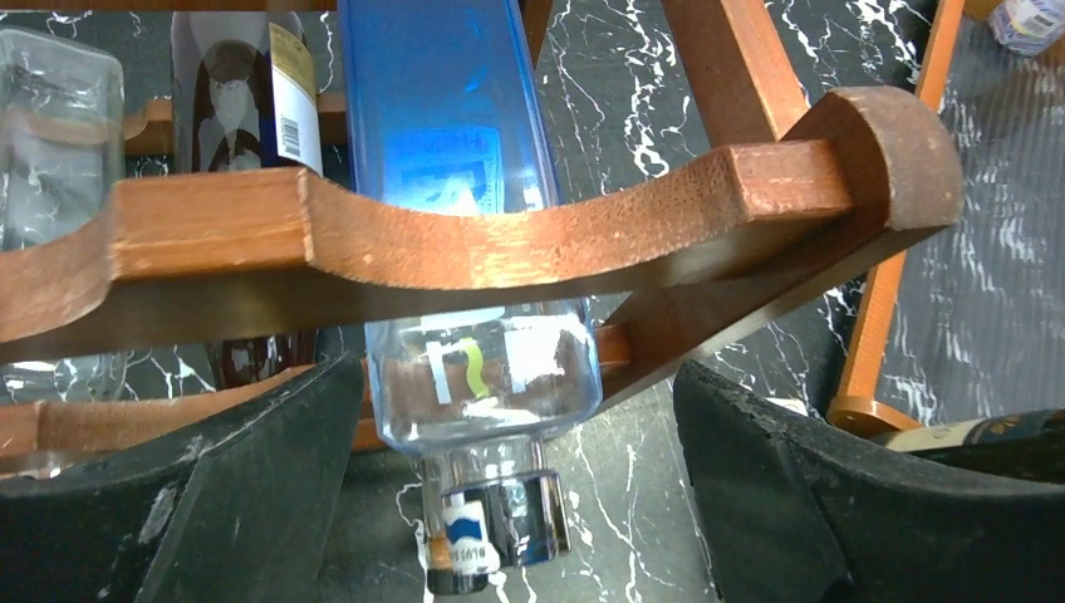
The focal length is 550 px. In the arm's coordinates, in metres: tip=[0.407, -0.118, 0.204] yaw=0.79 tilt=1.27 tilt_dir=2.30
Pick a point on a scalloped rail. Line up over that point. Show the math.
Scalloped rail: pixel (413, 245)
Spot straight below the gripper: (514, 371)
Offset right in the image: about -0.026 m
Offset up in the image: about 0.005 m
Image right, in the arm's axes = (cos(yaw), sin(yaw)) = (cos(0.79), sin(0.79)) = (0.704, 0.710)
Image up, in the arm's axes = (-sin(yaw), cos(yaw)) = (-0.710, 0.704)
Move = offset right * image right + offset up * image up = -0.026 * (0.704, 0.710) + 0.005 * (-0.710, 0.704) = (-0.022, -0.015) m
New position = tip + move = (0.407, -0.118) + (-0.022, -0.015) = (0.385, -0.133) m
Length of the move = sqrt((-0.022)^2 + (-0.015)^2) = 0.027 m
Lined up before moving (within 0.02 m)? 0.027 >= 0.02, so no
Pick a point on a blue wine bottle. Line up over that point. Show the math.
Blue wine bottle: pixel (441, 151)
Spot straight below the gripper: (514, 371)
Offset right in the image: about -0.023 m
Offset up in the image: about 0.064 m
Image right, in the arm's axes = (cos(yaw), sin(yaw)) = (cos(0.79), sin(0.79)) = (0.704, 0.710)
Image up, in the arm's axes = (-sin(yaw), cos(yaw)) = (-0.710, 0.704)
Move = offset right * image right + offset up * image up = -0.023 * (0.704, 0.710) + 0.064 * (-0.710, 0.704) = (-0.062, 0.029) m
New position = tip + move = (0.407, -0.118) + (-0.062, 0.029) = (0.345, -0.089) m
Length of the move = sqrt((-0.062)^2 + 0.029^2) = 0.068 m
Lined up before moving (within 0.02 m)? 0.068 >= 0.02, so no
